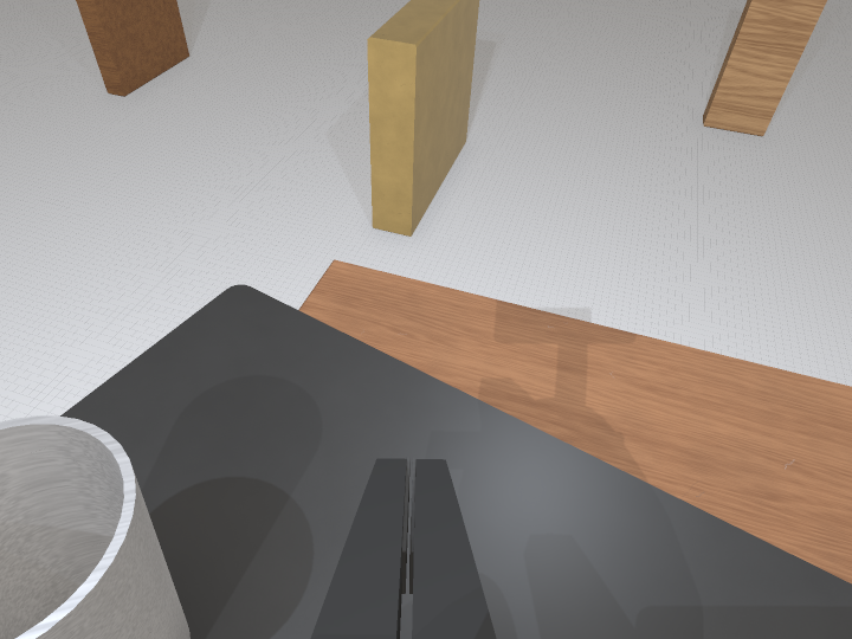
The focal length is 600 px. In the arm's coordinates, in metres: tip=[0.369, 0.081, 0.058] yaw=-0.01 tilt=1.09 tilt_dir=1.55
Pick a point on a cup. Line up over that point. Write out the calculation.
Cup: at (71, 536)
Going straight down, the gripper lands: below the picture
Error right in the picture ≈ -0.119 m
Error up in the picture ≈ 0.027 m
Picture right, in the arm's axes = (cos(yaw), sin(yaw)) = (cos(-0.01), sin(-0.01)) = (1.000, -0.010)
Picture up, in the arm's axes = (-sin(yaw), cos(yaw)) = (0.010, 1.000)
Move = error right · picture right + error up · picture up = -0.119 · (1.000, -0.010) + 0.027 · (0.010, 1.000) = (-0.119, 0.028) m
Target = tip + move = (0.369, 0.081) + (-0.119, 0.028) = (0.250, 0.109) m
Distance to move = √((-0.119)² + 0.028²) = 0.122 m
Already lined up (within 0.02 m)? 0.122 ≥ 0.02, so no
